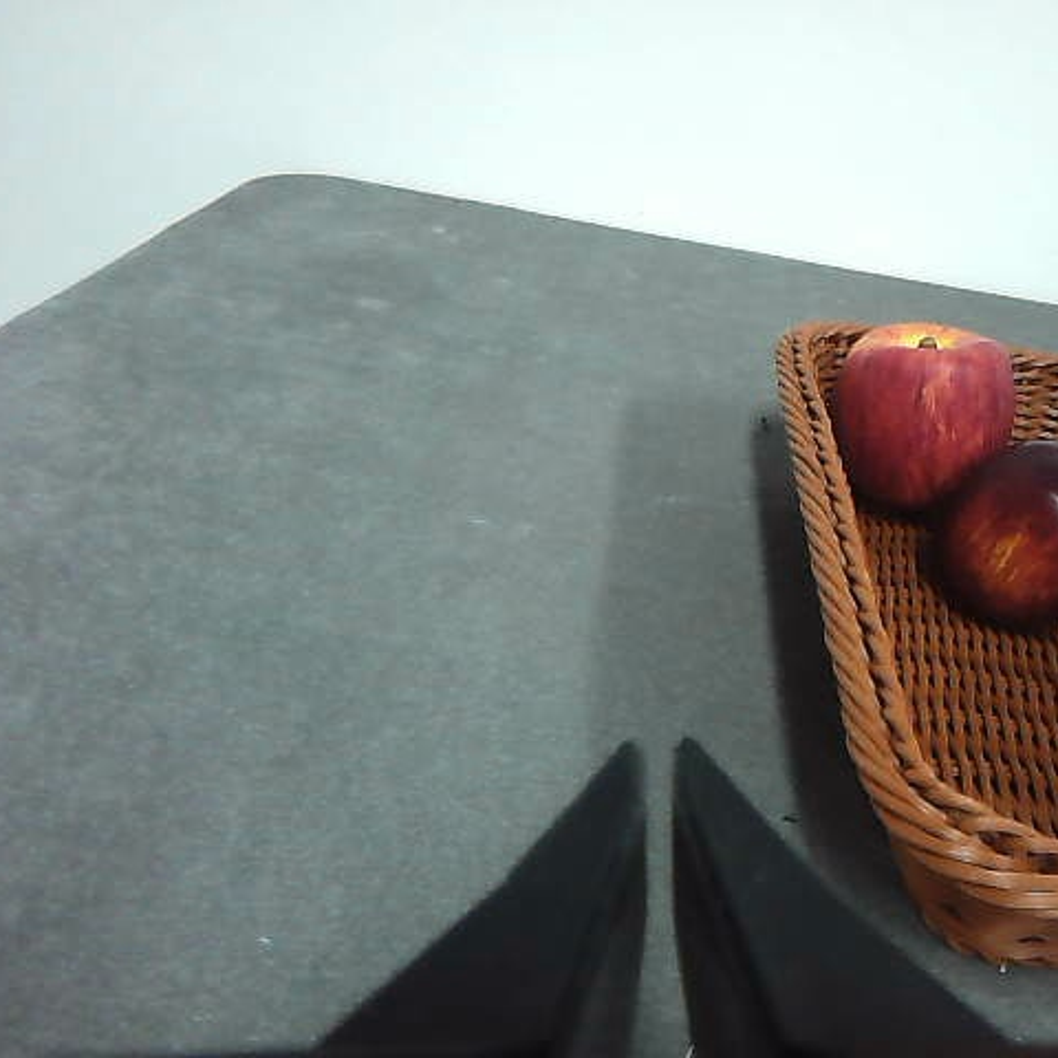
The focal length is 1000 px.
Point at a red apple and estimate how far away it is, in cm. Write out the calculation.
Position in the image: (924, 391)
Opposite edges: (924, 325), (924, 505)
Size in pixels = 505 - 325 = 180 px
True size ≈ 7.0 cm
Distance = focal length × true size / size in pixels = 1000 × 7.0 / 180 = 38.9 cm
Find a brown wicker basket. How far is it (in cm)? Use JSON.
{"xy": [975, 748], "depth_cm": 29.3}
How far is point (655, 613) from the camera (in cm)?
33.9
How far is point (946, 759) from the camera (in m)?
0.288
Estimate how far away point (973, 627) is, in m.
0.346
